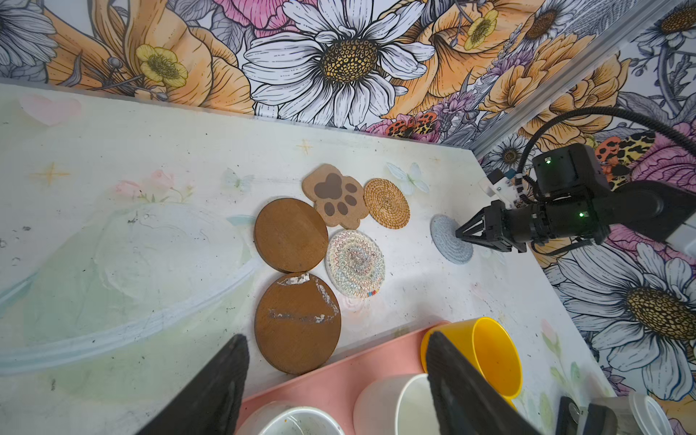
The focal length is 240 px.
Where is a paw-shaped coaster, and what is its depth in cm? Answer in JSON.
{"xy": [334, 191], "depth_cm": 43.5}
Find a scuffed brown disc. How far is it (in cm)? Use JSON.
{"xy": [291, 236], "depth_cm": 35.1}
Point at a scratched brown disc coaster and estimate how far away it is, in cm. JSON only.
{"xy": [298, 311], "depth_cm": 30.8}
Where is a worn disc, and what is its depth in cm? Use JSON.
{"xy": [455, 249], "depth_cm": 50.6}
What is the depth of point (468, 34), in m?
0.454
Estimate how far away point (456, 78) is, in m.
0.539
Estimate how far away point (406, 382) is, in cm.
22.9
